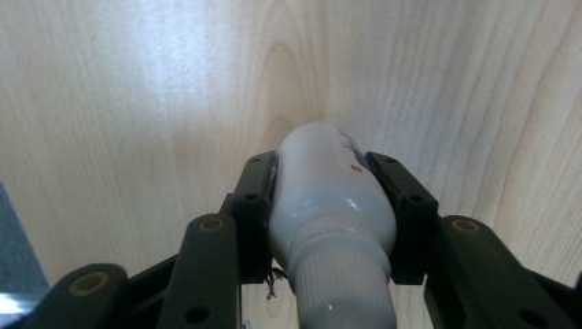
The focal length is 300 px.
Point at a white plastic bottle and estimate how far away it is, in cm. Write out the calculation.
Location: (328, 196)
Edge pixels: (269, 225), (396, 225)
Size in the image = 396 - 269 = 127 px
Actual size ~ 3.2 cm
Distance from the camera = focal length * actual size / size in the image = 300 * 3.2 / 127 = 7.6 cm
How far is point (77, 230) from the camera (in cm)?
14.8
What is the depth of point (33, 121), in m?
0.122
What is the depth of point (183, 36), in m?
0.111
